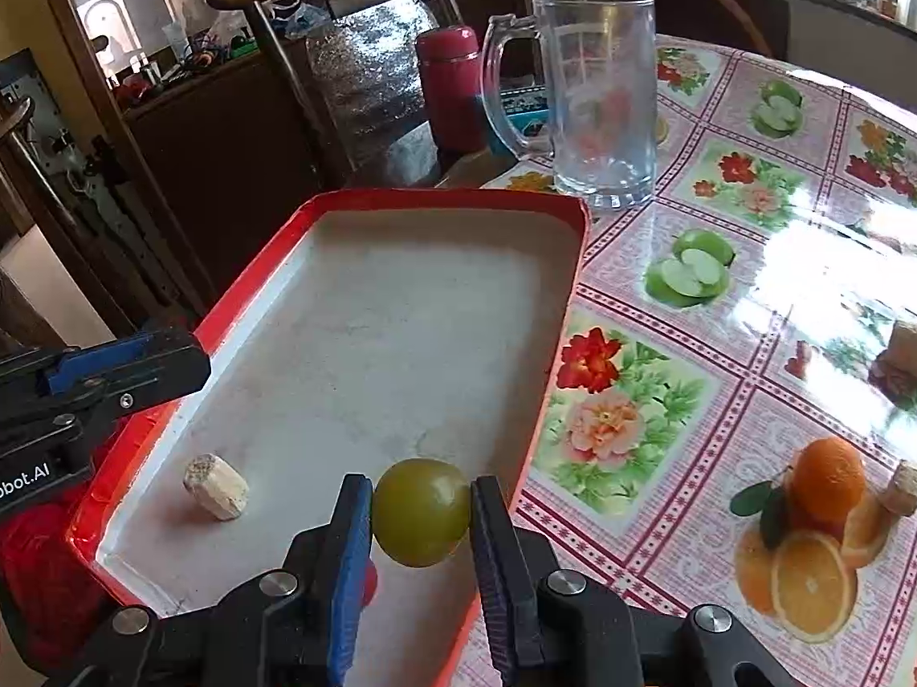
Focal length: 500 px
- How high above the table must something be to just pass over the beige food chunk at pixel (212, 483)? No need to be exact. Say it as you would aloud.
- One inch
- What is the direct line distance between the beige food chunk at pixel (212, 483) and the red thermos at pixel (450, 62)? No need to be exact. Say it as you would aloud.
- Seventeen inches
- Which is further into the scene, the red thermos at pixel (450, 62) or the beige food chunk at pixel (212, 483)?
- The red thermos
